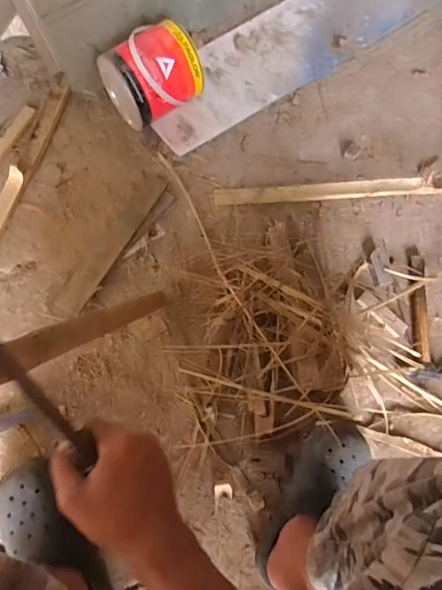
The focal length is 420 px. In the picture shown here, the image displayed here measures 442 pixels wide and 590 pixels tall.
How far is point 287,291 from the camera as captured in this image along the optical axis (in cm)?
74.4

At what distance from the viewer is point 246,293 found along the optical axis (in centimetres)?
73.4

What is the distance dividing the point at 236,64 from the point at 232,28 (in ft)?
0.402

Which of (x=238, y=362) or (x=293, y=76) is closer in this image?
(x=238, y=362)

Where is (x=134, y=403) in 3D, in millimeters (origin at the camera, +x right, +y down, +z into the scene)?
(-157, 196, 758)

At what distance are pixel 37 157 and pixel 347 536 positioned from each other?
894mm

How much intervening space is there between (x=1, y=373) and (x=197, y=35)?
976 millimetres

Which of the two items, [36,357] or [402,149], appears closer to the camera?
[36,357]

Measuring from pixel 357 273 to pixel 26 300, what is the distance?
25.52 inches

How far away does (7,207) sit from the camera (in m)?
0.855

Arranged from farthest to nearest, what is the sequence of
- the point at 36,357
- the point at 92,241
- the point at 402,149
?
the point at 402,149
the point at 92,241
the point at 36,357

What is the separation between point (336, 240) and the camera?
871 millimetres

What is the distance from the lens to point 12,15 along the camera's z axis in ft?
2.953

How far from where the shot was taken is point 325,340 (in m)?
0.699

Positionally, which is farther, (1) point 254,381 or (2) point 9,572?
(1) point 254,381

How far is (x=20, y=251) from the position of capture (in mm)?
834

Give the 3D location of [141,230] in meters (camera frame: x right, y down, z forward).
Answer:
(-0.161, -0.131, 0.850)

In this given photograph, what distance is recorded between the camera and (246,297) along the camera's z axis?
2.401ft

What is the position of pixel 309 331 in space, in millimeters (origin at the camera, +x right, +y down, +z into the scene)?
(150, 62, 715)

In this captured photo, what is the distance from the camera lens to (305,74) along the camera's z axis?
0.998 m

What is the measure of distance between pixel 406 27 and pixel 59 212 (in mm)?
968

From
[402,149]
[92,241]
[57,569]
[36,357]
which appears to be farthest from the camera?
[402,149]

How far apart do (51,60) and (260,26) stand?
50.3 cm
